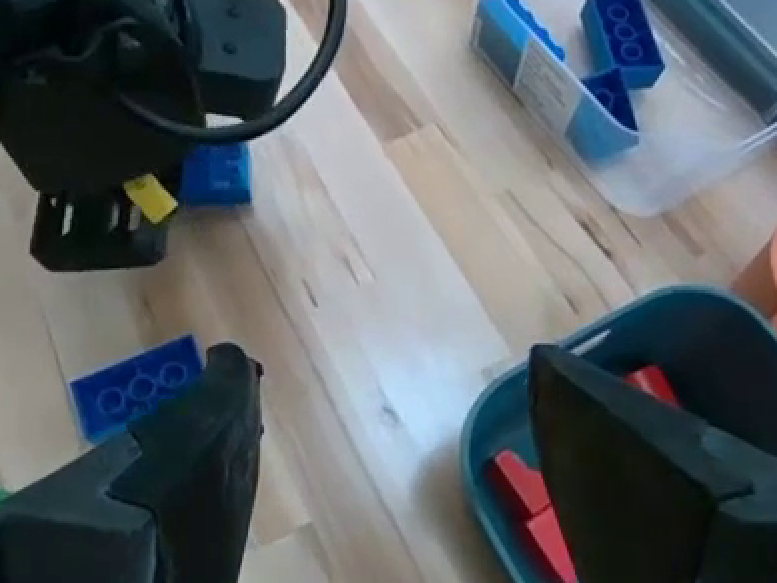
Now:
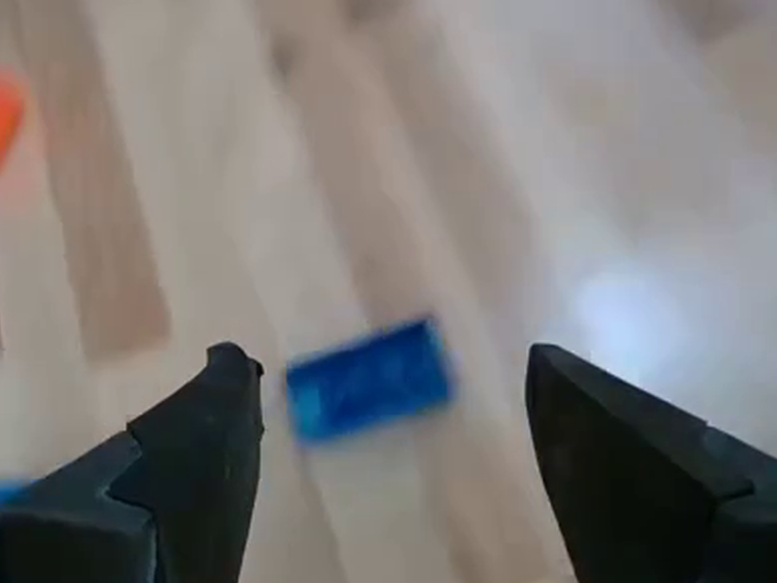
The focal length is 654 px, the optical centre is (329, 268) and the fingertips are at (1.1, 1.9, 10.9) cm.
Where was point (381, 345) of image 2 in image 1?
[161, 360]
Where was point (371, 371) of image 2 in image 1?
[146, 379]
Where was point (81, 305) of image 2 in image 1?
out of view
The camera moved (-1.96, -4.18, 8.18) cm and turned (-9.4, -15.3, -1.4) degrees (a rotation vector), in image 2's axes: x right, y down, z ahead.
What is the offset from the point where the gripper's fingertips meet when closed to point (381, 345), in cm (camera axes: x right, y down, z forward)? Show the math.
Match in image 1: (161, 360)
Lens distortion: small
Corrected for the turn = (161, 360) rotated by (9.4, 15.3, 1.4) degrees = (339, 248)
Parallax in y = 248 - 345 = -97 px
Pixels from centre = 248 - 268 = -20 px
Depth = (focal length × move down - pixels from centre × move ahead) / parallax = (654 × (-4.18) - (-20) × 8.18) / (-97) = (-2733.72 - (-163.6)) / (-97) = -2570.12 / (-97) = 26.5 cm
Right of the camera = (x - centre x) × depth / focal length = (381 - 329) × 26.5 / 654 = 2.1 cm
Down from the camera = (y - centre y) × depth / focal length = (345 - 268) × 26.5 / 654 = 3.1 cm
Offset = (right, down, depth) - fingertips = (2.1, 3.1, 26.5) - (1.1, 1.9, 10.9) = (1.0, 1.2, 15.6) cm
Would the fingertips close on that exact spot? no
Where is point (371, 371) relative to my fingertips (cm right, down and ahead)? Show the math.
Match in image 1: (146, 379)
Lens distortion: small
Corrected for the turn = (146, 379) rotated by (9.4, 15.3, 1.4) degrees = (326, 266)
Parallax in y = 266 - 371 = -105 px
Pixels from centre = 266 - 268 = -2 px
Depth = (focal length × move down - pixels from centre × move ahead) / parallax = (654 × (-4.18) - (-2) × 8.18) / (-105) = (-2733.72 - (-16.36)) / (-105) = -2717.36 / (-105) = 25.9 cm
Right of the camera = (x - centre x) × depth / focal length = (371 - 329) × 25.9 / 654 = 1.7 cm
Down from the camera = (y - centre y) × depth / focal length = (371 - 268) × 25.9 / 654 = 4.1 cm
Offset = (right, down, depth) - fingertips = (1.7, 4.1, 25.9) - (1.1, 1.9, 10.9) = (0.6, 2.2, 15.0) cm
Would the fingertips close on that exact spot? no
